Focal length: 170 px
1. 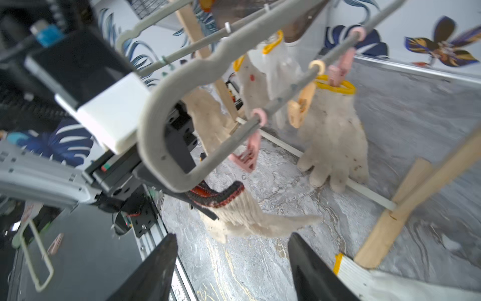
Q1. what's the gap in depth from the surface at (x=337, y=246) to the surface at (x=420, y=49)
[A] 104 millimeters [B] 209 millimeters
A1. A

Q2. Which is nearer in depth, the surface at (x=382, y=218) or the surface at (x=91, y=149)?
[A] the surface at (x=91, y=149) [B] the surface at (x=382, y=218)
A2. B

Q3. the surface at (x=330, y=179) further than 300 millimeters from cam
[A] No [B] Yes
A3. B

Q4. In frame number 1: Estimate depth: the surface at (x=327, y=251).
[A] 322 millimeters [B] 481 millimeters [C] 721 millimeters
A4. A

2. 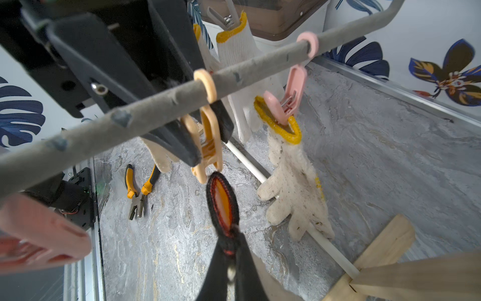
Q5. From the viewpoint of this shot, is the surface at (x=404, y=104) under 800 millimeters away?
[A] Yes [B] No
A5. A

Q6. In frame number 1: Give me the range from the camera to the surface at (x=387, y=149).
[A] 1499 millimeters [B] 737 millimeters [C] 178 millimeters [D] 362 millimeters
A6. D

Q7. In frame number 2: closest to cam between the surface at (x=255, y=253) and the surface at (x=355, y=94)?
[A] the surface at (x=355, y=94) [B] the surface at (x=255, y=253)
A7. B

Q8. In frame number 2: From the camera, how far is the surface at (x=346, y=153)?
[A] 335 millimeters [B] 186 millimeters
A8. A

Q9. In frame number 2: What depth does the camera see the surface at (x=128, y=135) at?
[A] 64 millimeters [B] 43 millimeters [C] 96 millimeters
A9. A

